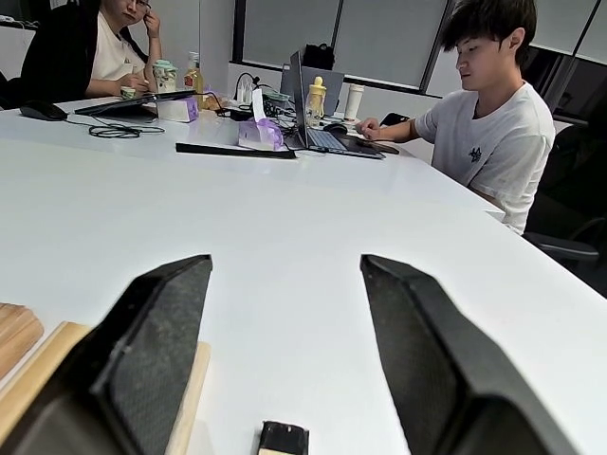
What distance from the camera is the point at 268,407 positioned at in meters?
0.160

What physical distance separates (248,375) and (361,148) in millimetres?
827

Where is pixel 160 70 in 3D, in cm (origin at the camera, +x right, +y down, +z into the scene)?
(-44.1, -55.6, 92.3)

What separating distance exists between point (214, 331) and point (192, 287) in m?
0.126

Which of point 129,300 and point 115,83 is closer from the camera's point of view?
point 129,300

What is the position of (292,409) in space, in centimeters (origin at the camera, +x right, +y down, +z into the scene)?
(-0.3, 9.2, 15.9)

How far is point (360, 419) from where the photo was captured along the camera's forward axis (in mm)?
159

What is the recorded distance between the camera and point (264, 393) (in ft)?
0.544

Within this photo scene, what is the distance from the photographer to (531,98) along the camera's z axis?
2.406ft

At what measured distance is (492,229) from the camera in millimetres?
439

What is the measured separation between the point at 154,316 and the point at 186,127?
0.798 metres

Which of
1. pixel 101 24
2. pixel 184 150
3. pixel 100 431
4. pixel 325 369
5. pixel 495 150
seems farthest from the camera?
pixel 101 24

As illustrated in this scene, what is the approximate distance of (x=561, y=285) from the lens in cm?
31.9

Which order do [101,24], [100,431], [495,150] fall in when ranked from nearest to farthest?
[100,431]
[495,150]
[101,24]

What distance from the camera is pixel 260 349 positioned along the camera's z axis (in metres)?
0.190

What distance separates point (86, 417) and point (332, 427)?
13.5cm

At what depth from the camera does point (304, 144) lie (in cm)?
78.9

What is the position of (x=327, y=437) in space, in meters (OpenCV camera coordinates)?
(0.015, 0.100, 0.149)

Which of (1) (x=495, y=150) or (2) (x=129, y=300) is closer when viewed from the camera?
(2) (x=129, y=300)

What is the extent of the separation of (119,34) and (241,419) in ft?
4.657

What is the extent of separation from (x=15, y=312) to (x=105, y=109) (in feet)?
2.471

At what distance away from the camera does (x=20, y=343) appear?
154 millimetres
